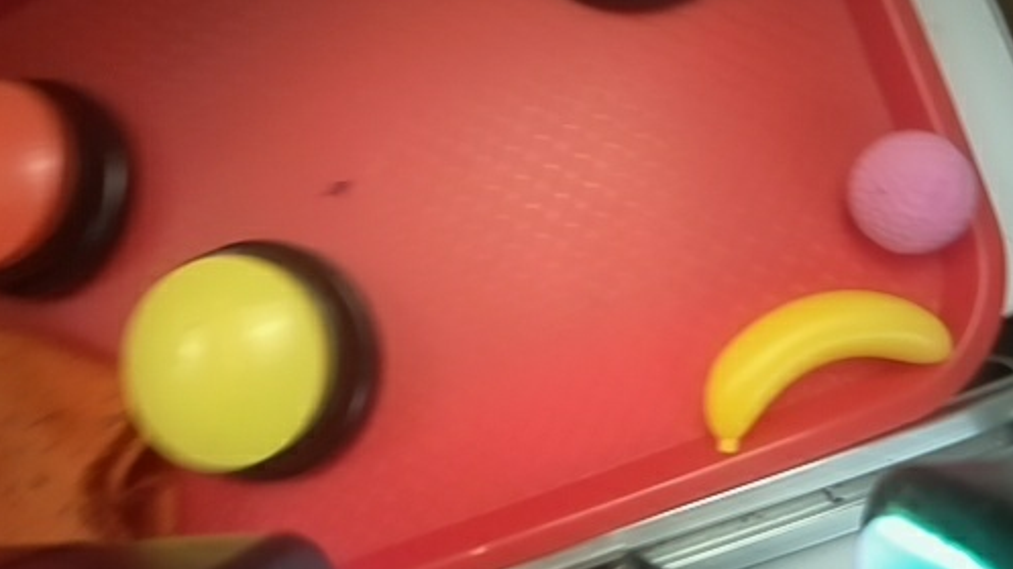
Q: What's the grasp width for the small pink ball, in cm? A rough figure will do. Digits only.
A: 4
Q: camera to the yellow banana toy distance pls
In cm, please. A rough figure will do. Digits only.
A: 23
